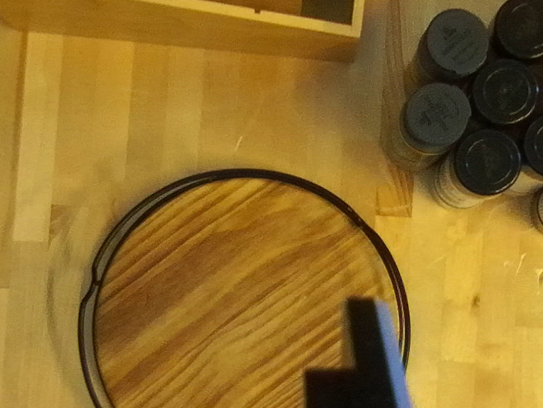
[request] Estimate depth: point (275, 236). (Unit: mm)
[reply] 648 mm
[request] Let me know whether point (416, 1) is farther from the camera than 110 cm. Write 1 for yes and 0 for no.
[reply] 0
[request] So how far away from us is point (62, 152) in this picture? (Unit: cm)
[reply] 68.4 cm
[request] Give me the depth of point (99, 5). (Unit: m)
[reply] 0.614 m
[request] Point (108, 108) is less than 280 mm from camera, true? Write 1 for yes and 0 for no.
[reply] 0
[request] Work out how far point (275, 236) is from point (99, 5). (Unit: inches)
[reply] 8.1 in
